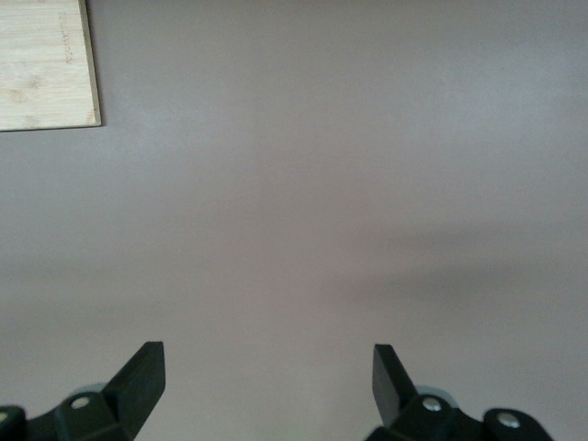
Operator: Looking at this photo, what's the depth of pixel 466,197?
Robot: about 22.3 in
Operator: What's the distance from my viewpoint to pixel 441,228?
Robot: about 22.6 in
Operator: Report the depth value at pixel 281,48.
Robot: about 20.7 in
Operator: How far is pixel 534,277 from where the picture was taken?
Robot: about 23.2 in
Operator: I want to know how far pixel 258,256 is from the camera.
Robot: about 22.8 in
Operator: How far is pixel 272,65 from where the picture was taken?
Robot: about 20.9 in
